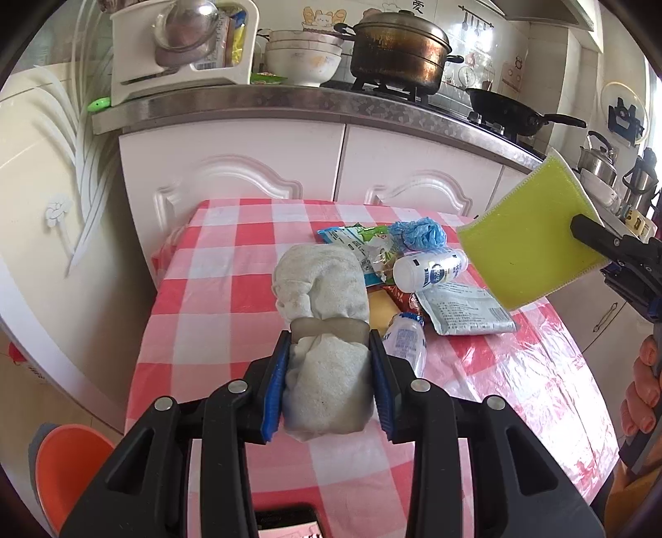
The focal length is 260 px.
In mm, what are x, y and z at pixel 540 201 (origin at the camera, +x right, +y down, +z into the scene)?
(147, -51, 130)

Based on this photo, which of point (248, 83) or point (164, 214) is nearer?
point (248, 83)

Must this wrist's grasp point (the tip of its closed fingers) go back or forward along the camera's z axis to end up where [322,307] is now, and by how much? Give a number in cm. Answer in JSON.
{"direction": "back", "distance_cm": 2.0}

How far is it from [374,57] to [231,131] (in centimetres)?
40.3

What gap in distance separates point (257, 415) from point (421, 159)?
502 millimetres

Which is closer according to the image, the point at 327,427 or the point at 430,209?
the point at 327,427

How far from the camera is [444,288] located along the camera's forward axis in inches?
11.14

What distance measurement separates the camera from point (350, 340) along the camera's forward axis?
103 millimetres

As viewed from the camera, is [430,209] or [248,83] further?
[430,209]

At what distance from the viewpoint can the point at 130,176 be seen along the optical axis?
1.052 feet

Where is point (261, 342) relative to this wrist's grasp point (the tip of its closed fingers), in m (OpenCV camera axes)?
(-0.066, 0.029, 0.092)

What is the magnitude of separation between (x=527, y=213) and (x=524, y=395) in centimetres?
20.6

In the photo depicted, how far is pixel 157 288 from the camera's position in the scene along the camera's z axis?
47.6 centimetres

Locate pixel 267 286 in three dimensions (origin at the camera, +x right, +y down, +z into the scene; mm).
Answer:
(-73, 14, 277)

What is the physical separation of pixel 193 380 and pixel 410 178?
0.487 metres

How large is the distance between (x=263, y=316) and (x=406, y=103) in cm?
39.1

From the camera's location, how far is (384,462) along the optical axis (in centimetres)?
15.4

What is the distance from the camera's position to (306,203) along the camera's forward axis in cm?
43.1

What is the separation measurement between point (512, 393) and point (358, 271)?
0.782 feet

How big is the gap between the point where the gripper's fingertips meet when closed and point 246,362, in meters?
0.114

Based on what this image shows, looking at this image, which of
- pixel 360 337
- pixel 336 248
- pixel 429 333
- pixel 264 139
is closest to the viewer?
pixel 360 337

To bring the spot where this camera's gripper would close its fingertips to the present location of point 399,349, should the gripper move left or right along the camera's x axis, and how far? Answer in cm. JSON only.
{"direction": "right", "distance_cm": 5.2}

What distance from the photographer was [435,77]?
465mm

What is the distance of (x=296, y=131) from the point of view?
1.192 ft

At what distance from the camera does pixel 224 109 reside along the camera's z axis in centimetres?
29.2

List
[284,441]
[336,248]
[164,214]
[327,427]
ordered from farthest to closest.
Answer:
[164,214] > [284,441] > [336,248] > [327,427]

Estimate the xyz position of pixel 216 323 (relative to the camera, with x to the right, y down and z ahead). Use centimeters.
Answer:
(-11.5, 4.9, 22.9)
